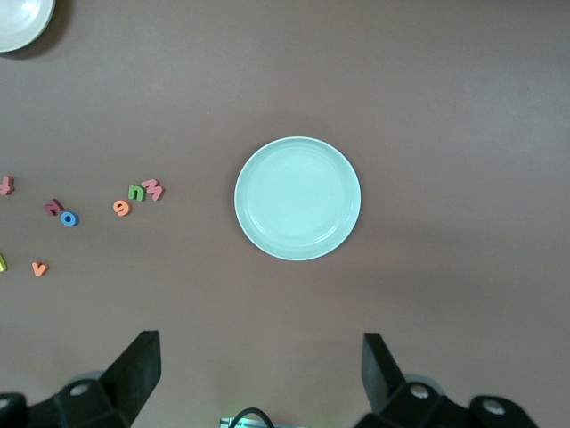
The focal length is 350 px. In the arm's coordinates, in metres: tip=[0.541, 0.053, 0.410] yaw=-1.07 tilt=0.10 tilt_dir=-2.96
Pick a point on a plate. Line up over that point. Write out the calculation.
Plate: pixel (297, 187)
Spot straight below the gripper: (286, 198)
Error right in the image ≈ 0.019 m
Error up in the image ≈ 0.018 m
Image right, in the arm's axes = (cos(yaw), sin(yaw)) = (cos(-1.07), sin(-1.07)) = (0.480, -0.877)
Image up, in the arm's axes = (-sin(yaw), cos(yaw)) = (0.877, 0.480)
Move = error right * image right + error up * image up = 0.019 * (0.480, -0.877) + 0.018 * (0.877, 0.480) = (0.025, -0.008) m
Goal = tip + move = (0.541, 0.053) + (0.025, -0.008) = (0.566, 0.045) m
Distance to move = sqrt(0.025^2 + (-0.008)^2) = 0.026 m
Lined up already (within 0.02 m)? 0.026 >= 0.02, so no
